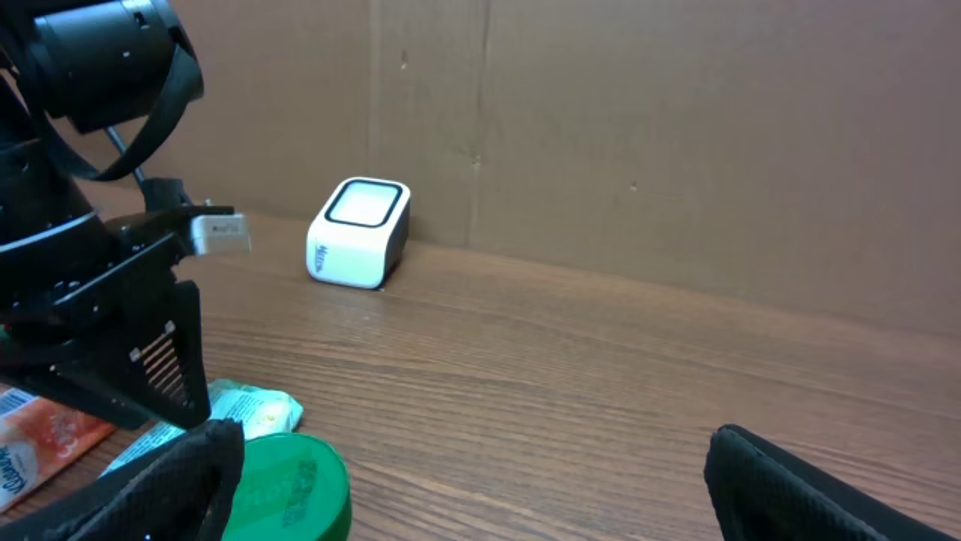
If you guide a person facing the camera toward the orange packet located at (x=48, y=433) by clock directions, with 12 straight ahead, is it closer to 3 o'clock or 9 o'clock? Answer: 3 o'clock
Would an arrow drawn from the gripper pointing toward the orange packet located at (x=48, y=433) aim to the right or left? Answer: left
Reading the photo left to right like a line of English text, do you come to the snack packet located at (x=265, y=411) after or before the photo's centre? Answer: before
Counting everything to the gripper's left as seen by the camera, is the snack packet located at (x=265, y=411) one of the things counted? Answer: yes
